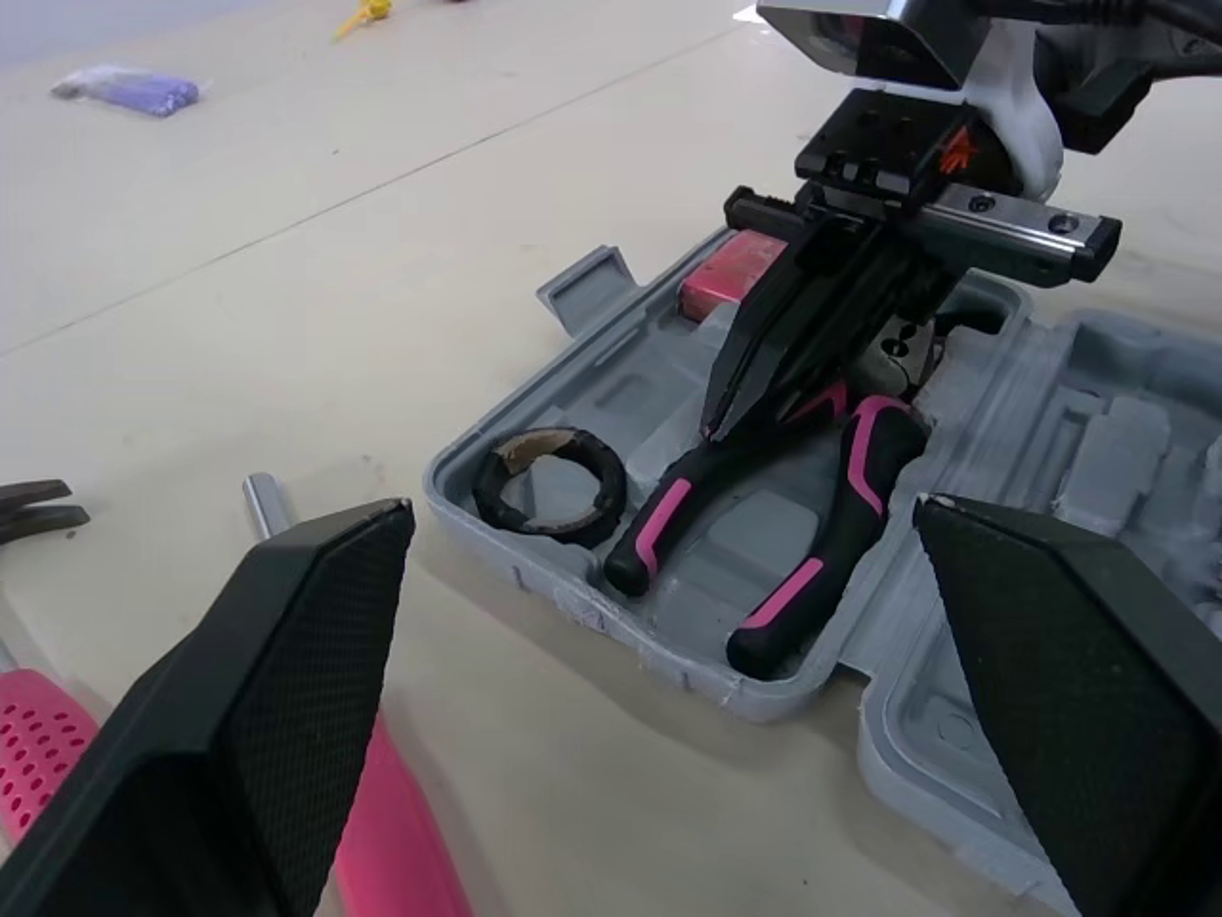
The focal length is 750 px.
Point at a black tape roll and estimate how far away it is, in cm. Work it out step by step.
Position in the image: (579, 447)
Edge pixels: (480, 466), (625, 498)
Span in the image = √((625 - 480)² + (498 - 466)²) = 148 px
True span ≈ 4.5 cm
Distance from the camera = focal length · true span / span in the image = 750 · 4.5 / 148 = 22.8 cm
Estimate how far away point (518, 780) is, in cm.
16.7
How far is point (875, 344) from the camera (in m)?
0.236
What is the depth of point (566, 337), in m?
0.293
